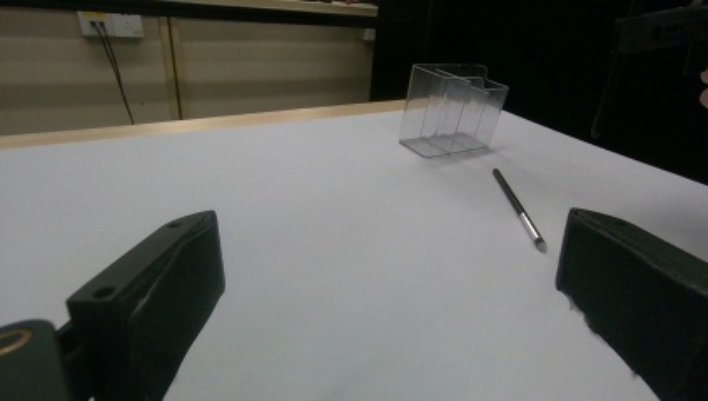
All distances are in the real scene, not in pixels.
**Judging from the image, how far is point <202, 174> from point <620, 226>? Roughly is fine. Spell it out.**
Thirty-four centimetres

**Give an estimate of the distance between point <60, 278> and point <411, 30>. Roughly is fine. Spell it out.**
One hundred thirty-four centimetres

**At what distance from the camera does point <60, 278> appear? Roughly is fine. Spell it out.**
Twenty-two centimetres

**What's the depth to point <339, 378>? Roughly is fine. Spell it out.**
Nineteen centimetres

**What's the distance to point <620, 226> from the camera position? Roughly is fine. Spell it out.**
Eight centimetres

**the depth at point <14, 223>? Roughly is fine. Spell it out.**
Twenty-six centimetres

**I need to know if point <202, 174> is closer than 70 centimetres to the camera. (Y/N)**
Y

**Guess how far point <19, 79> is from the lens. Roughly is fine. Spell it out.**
One hundred ten centimetres

